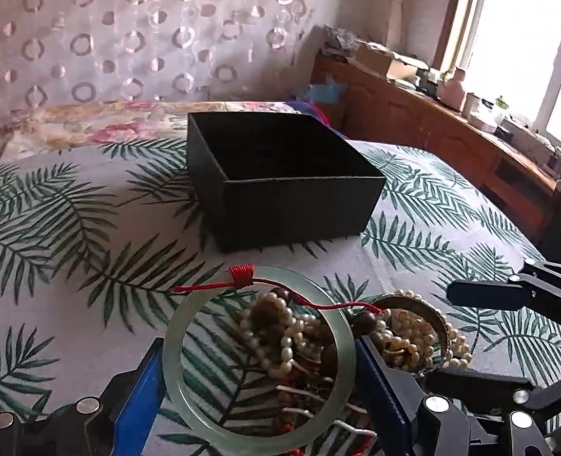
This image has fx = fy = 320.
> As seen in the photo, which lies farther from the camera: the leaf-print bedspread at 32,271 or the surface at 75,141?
the surface at 75,141
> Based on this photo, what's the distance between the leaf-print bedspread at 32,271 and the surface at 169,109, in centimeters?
123.2 centimeters
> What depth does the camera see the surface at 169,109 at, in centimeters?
122.7 centimeters
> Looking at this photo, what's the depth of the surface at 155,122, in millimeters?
1101 millimeters
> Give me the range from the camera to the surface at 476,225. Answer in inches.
13.2 inches
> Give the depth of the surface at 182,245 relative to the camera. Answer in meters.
0.211 meters
